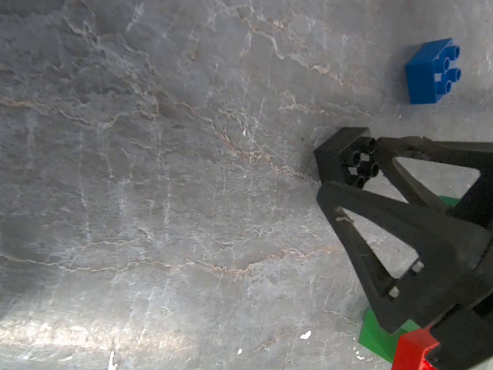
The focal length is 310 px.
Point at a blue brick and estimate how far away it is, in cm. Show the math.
Location: (432, 70)
Edge pixels: (406, 75), (459, 69)
Span in pixels = √((459 − 406)² + (75 − 69)²) = 53 px
Physical span ≈ 3.9 cm
Depth = focal length × physical span / span in pixels = 310 × 3.9 / 53 = 22.8 cm
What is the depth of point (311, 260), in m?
0.220
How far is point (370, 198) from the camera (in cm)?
15.2
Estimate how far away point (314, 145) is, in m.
0.196
